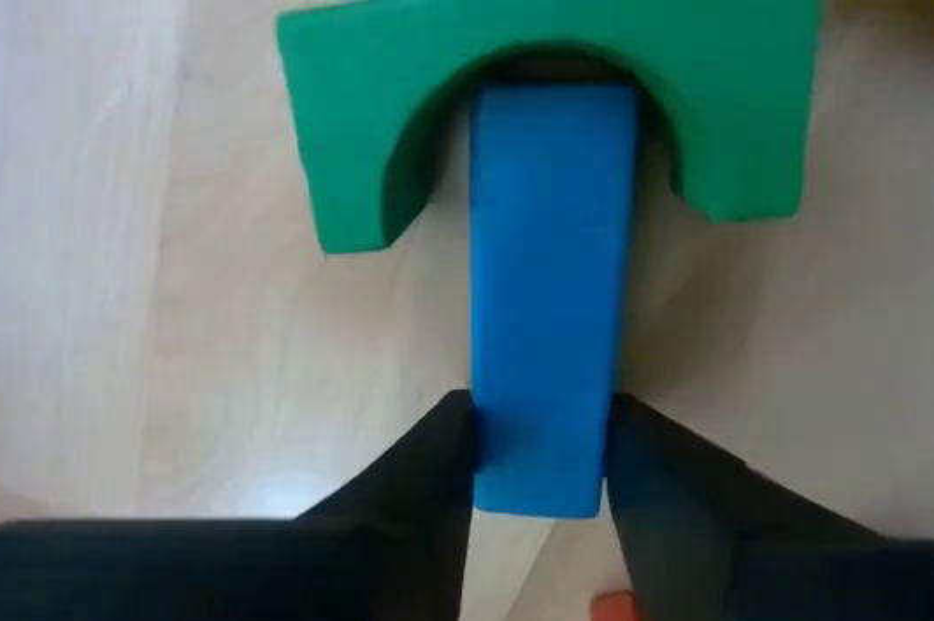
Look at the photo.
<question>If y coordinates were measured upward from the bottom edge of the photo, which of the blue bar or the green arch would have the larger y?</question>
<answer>the green arch</answer>
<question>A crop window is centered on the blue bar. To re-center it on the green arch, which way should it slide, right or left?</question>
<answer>right</answer>
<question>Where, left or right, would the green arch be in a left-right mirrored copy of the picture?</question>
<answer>left</answer>
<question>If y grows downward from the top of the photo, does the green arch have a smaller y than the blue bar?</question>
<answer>yes</answer>
